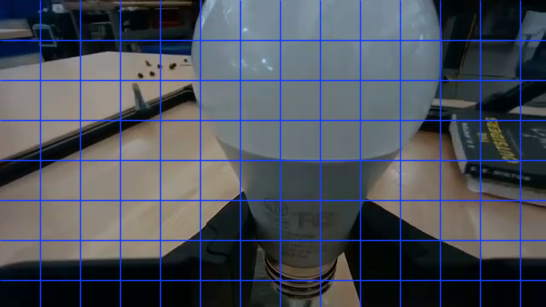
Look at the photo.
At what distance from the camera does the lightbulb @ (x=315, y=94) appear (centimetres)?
The depth is 6 centimeters.

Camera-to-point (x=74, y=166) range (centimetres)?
The camera is 33 centimeters from point (x=74, y=166).

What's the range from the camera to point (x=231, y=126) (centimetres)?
It's roughly 7 centimeters from the lens.

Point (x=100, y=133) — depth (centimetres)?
The camera is 39 centimeters from point (x=100, y=133).

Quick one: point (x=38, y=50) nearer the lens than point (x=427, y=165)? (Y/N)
N

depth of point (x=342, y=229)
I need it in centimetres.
Roughly 8 centimeters.

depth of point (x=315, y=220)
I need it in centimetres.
It's about 7 centimeters away.

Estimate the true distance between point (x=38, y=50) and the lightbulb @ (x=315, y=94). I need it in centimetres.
Roughly 380 centimeters in a straight line.

